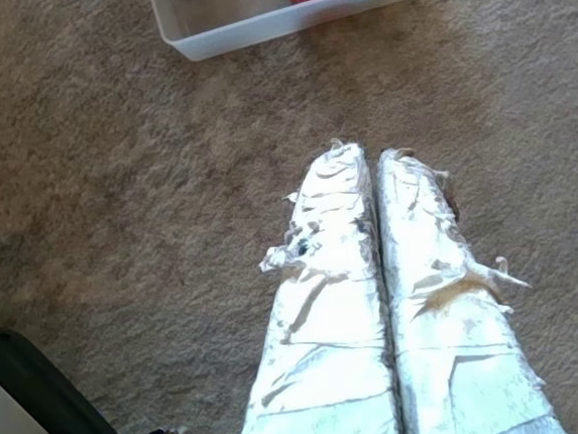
From where the picture was taken, the spot at <225, 47> is about 639 mm away.
The spot at <78, 235> appears at a camera distance of 637 mm.
The depth of the spot at <154, 164> is 641 mm.
Relative to the camera, the spot at <336, 122> sits at a depth of 641 mm.
Along the camera's viewing axis, the spot at <246, 321> is 623 mm out.
